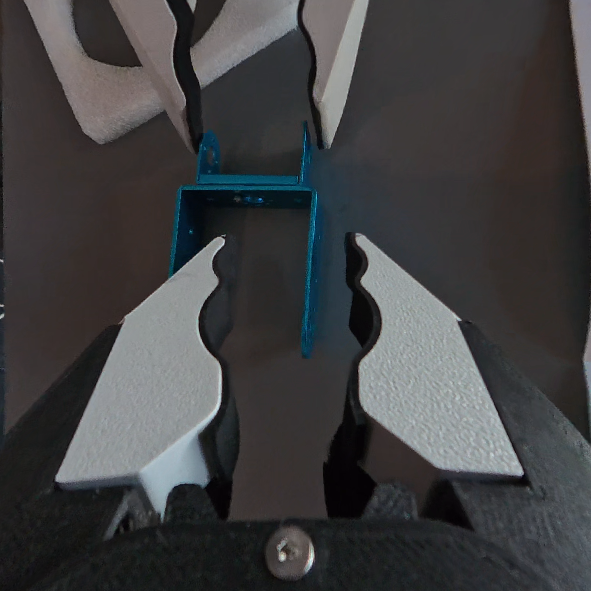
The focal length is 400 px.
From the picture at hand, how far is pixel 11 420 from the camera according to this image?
19.3cm

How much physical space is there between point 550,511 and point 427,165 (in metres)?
0.135

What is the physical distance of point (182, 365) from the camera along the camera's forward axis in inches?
3.27

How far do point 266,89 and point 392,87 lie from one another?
5.7 centimetres

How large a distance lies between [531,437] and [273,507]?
0.414 feet

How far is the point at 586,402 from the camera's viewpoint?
14.9cm

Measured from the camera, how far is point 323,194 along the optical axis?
0.562 feet

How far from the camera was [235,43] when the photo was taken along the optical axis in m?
0.172

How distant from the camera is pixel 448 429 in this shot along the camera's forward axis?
7.1 cm

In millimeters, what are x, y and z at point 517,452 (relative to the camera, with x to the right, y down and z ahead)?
(36, 25, 67)

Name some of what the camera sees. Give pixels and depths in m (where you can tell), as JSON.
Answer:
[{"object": "large bracket", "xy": [308, 286], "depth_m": 0.149}, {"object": "small bracket", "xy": [253, 180], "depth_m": 0.152}, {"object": "round cutout", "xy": [128, 63]}]

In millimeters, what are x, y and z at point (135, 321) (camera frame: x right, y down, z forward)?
(-37, 6, 94)

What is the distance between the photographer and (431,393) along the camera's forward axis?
3.04 inches

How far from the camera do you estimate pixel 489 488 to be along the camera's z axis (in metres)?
0.063
